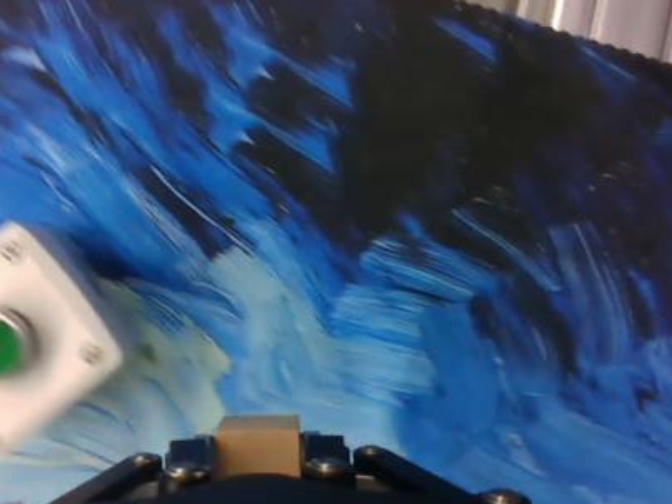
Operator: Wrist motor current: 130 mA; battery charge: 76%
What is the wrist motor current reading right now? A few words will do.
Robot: It reads 130 mA.
Operator: How far is the spot at 642,139 from where the picture was taken? Roughly is fine.
Robot: approximately 40 cm
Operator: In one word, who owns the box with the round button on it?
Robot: Unknown
Operator: Compute the depth of the spot at 89,189 in camera coordinates. Roughly is fine.
Robot: approximately 36 cm
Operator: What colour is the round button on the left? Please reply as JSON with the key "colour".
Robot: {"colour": "green"}
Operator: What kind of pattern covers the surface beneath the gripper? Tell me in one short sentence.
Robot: It has a swirling, streaky pattern that looks like brushstrokes of paint.
